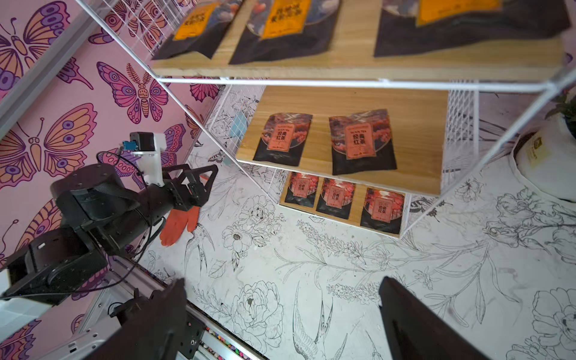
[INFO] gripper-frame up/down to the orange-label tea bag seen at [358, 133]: 1 cm up
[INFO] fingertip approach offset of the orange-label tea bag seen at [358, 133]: 22 cm
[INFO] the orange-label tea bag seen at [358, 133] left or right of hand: right
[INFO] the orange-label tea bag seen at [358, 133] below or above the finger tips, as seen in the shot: above
